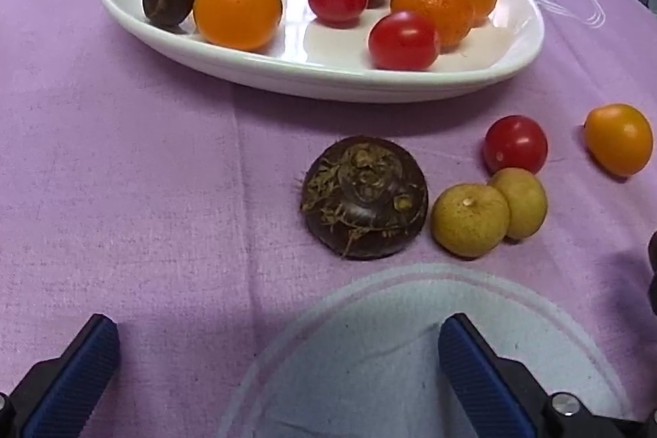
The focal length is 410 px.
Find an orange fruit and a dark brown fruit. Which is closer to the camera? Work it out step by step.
Orange fruit: at (237, 8), depth ~ 15.7 cm
Dark brown fruit: at (363, 206), depth ~ 12.3 cm
Compare the depths: 12.3 < 15.7
Closer to the camera: dark brown fruit
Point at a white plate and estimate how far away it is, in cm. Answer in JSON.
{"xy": [304, 65], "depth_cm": 13.1}
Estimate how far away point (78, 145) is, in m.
0.158
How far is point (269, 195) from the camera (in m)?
0.146
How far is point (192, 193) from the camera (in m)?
0.146
